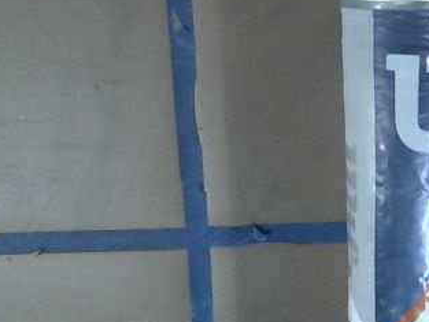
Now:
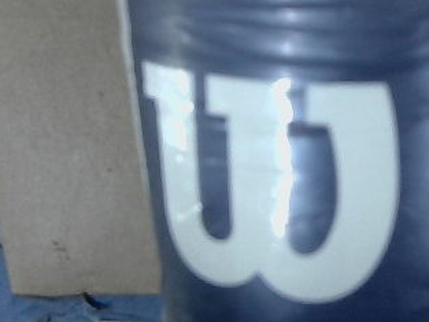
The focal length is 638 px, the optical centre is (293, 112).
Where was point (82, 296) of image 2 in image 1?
[253, 226]
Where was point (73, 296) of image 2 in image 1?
[247, 226]
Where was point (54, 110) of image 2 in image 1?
[247, 106]
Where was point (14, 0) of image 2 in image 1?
[230, 42]
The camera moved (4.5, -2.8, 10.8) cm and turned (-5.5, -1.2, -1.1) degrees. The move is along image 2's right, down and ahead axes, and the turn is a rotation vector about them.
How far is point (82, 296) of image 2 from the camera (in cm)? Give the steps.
Same point in image 1: (253, 226)
Lens distortion: small
With the camera's turn undone = (253, 226) rotated by (5.5, 1.2, 1.1) degrees = (265, 163)
Parallax in x = 265 - 82 = 183 px
Pixels from centre = 265 - 293 = -28 px
Depth = (focal length * move right - pixels from centre * move ahead) / parallax = (638 * 4.5 - (-28) * 10.8) / 183 = (2871 - (-302.4)) / 183 = 3173.4 / 183 = 17.3 cm
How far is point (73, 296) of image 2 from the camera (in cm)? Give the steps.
Same point in image 1: (247, 226)
Lens distortion: small
With the camera's turn undone = (247, 226) rotated by (5.5, 1.2, 1.1) degrees = (259, 163)
Parallax in x = 259 - 73 = 186 px
Pixels from centre = 259 - 293 = -34 px
Depth = (focal length * move right - pixels from centre * move ahead) / parallax = (638 * 4.5 - (-34) * 10.8) / 186 = (2871 - (-367.2)) / 186 = 3238.2 / 186 = 17.4 cm
